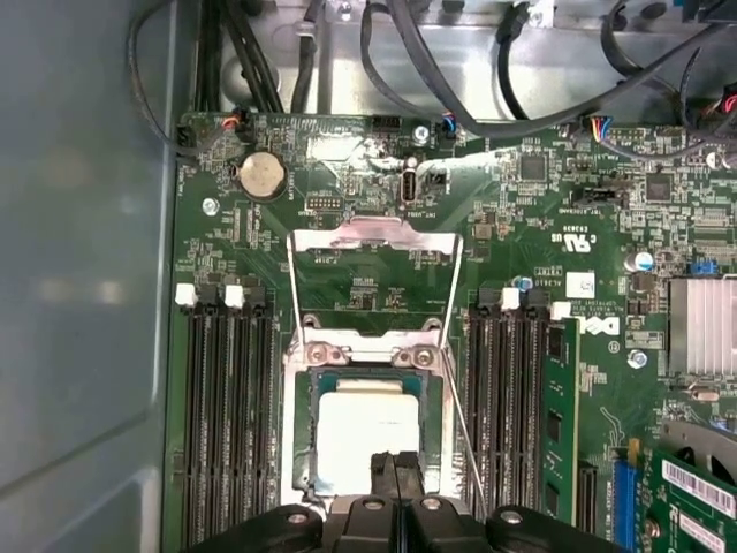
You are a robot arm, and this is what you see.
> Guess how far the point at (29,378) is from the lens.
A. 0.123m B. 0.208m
A
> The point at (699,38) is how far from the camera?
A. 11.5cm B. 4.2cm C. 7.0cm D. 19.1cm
D
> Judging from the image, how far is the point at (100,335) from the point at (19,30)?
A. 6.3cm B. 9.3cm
B
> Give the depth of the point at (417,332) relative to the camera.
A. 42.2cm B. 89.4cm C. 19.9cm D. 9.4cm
C
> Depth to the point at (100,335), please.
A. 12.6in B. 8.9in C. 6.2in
C
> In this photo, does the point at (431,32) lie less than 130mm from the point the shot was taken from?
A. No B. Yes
A
